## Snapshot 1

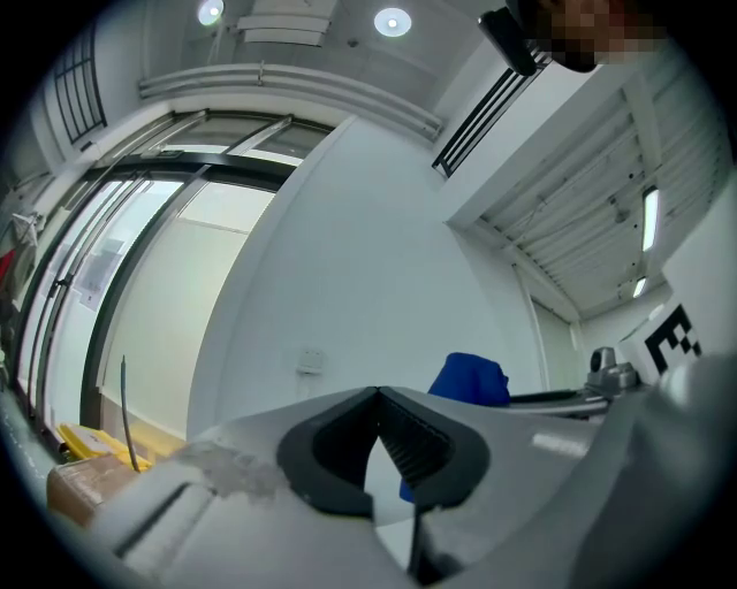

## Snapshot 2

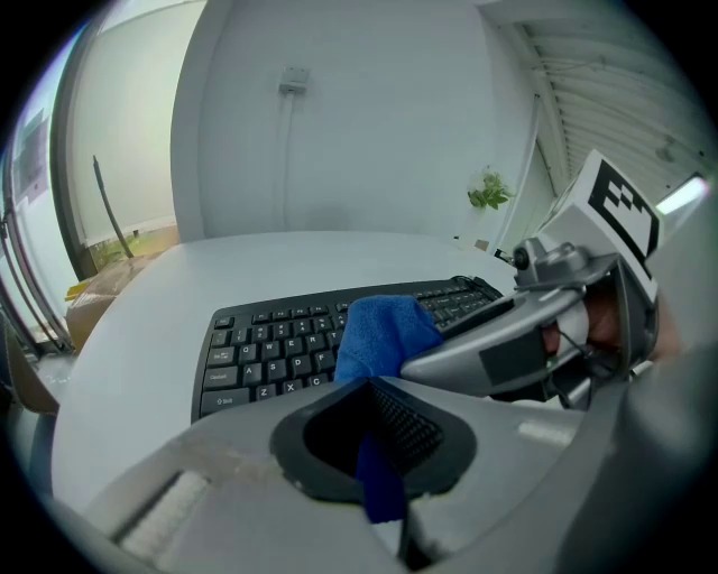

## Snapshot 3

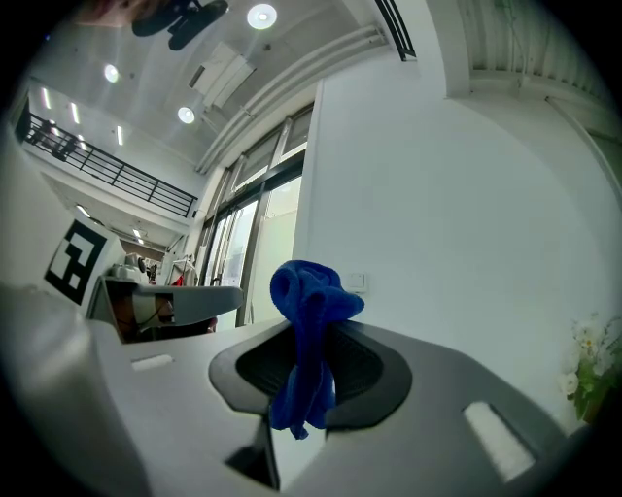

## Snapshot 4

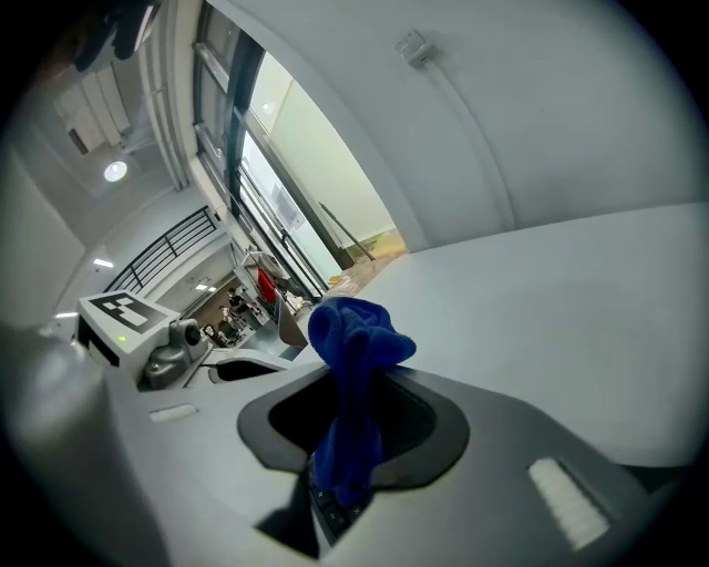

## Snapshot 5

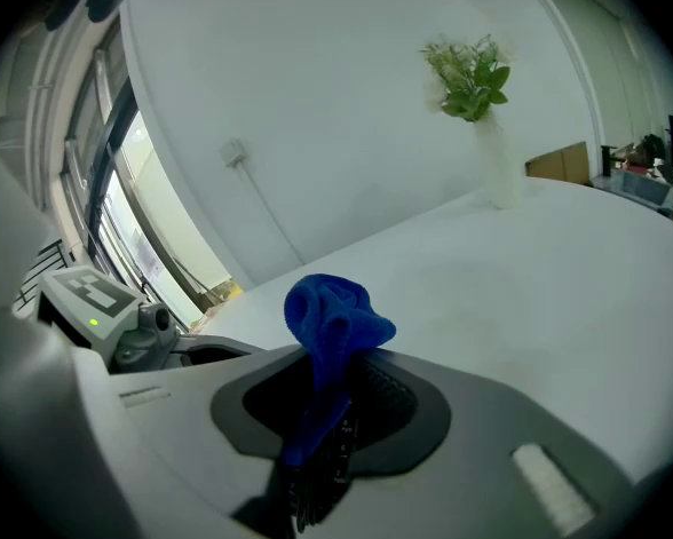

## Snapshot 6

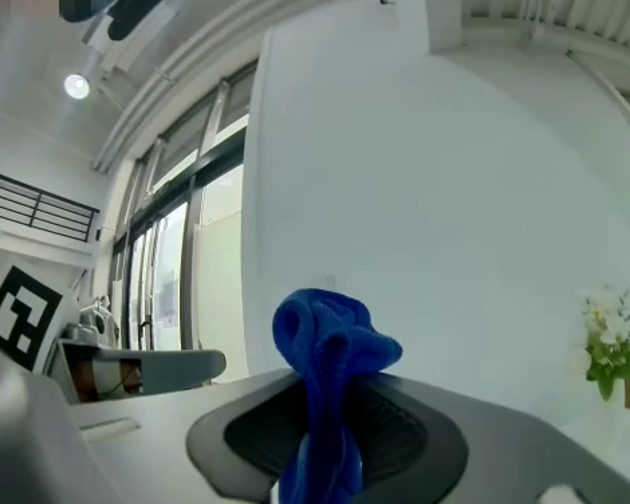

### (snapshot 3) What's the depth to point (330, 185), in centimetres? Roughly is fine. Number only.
85

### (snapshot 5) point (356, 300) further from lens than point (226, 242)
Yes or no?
No

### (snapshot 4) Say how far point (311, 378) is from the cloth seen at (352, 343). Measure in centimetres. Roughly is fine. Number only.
3

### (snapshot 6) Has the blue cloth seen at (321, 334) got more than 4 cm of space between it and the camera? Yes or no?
Yes

